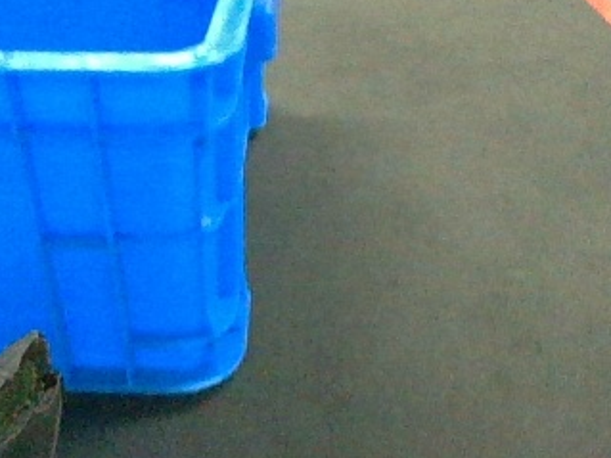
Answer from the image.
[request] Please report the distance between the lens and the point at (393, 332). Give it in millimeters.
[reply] 396 mm.
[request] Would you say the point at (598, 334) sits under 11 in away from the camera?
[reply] No.
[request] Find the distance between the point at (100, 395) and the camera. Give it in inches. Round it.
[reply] 14 in.
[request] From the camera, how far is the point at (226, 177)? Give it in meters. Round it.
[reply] 0.31 m.
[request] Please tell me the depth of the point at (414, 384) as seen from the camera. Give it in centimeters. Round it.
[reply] 37 cm.
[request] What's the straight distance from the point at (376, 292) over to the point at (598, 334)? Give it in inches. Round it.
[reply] 5 in.
